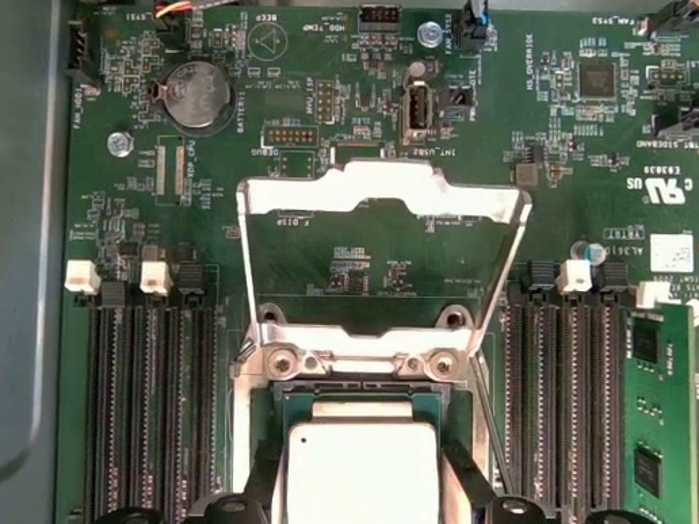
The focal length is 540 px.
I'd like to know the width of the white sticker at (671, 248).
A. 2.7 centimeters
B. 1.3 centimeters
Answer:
B. 1.3 centimeters
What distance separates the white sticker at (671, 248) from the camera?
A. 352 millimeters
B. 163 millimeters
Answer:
B. 163 millimeters
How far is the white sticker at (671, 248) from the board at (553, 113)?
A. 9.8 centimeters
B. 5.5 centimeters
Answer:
B. 5.5 centimeters
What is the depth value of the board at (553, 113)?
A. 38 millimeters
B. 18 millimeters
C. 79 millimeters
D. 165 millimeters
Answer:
D. 165 millimeters
